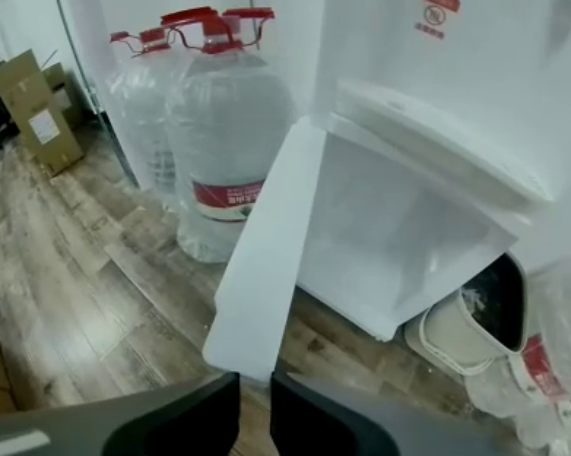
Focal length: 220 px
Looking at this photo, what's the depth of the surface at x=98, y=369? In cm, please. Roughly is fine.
Depth: 35 cm.
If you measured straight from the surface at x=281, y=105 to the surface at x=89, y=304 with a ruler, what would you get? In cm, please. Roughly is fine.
Around 69 cm, point to point.
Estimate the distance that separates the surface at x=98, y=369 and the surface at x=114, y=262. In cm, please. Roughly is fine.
Straight line: 32 cm.
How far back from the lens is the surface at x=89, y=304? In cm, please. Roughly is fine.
It's about 46 cm away.
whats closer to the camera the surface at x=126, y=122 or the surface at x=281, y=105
The surface at x=281, y=105 sits closer.
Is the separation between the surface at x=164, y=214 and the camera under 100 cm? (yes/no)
yes
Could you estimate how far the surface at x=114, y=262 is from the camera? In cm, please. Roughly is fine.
The depth is 55 cm.
